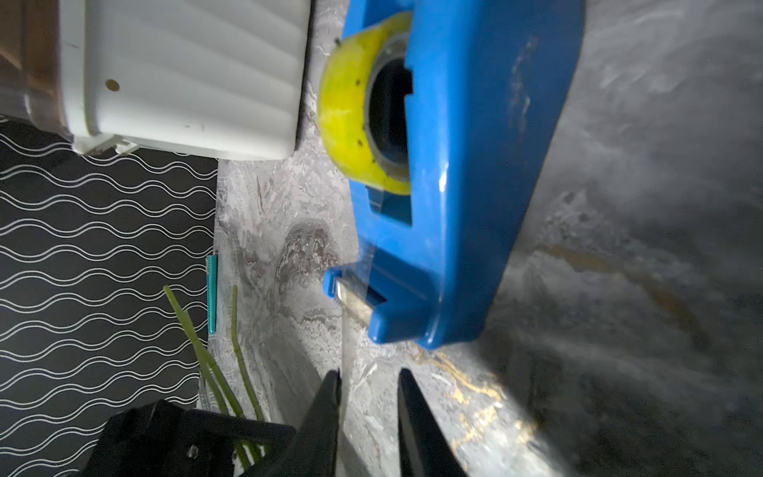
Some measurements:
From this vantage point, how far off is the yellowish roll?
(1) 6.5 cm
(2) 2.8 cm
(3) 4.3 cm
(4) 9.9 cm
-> (1)
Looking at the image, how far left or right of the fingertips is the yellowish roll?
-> Left: 0.7 cm
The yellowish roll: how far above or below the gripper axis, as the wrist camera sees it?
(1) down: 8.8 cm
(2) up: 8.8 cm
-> (2)
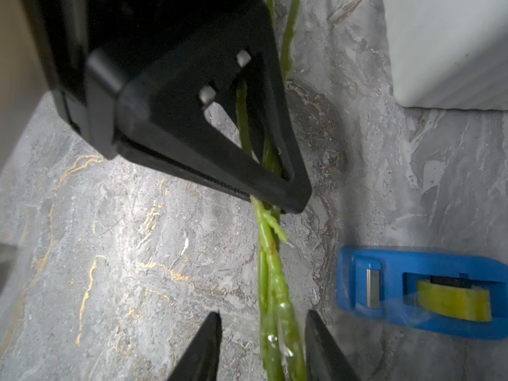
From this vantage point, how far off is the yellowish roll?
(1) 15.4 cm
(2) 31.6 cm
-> (1)
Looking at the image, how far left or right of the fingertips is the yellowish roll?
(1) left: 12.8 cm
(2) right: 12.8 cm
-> (2)
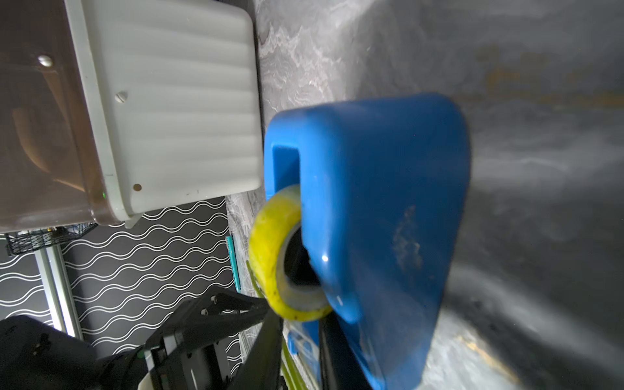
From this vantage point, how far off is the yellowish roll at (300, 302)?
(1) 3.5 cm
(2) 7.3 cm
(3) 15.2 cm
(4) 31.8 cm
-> (2)
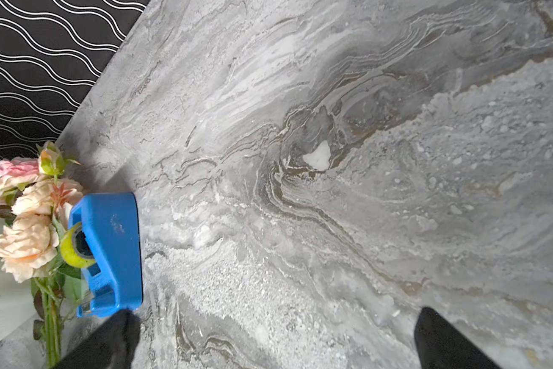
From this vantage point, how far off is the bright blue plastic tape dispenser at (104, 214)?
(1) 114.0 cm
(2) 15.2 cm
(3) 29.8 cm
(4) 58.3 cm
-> (3)
